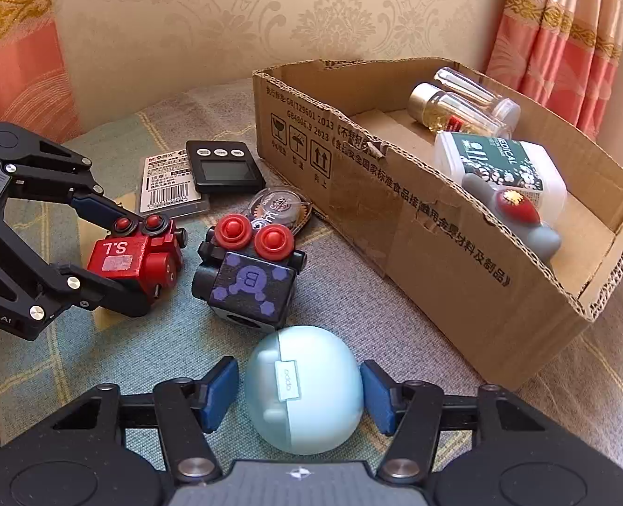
distance the spot at (139, 391) and the spot at (269, 385)
Measure in meters. Round it.
0.08
distance from camera to the spot at (133, 298), in meters? Round it.
0.17
does the spot at (587, 346) sit further than 0.1 m away from the lens
yes
Who's closer to the camera, the spot at (269, 385) or the spot at (360, 71)?
spot at (269, 385)
What's the depth of the spot at (214, 158) in this frame, in meters? Round it.
0.25
Q: distance between the spot at (587, 346) and the spot at (133, 298), in meters? Round it.
0.28
Tell me if the spot at (377, 234) is farther away than the spot at (139, 391).
yes
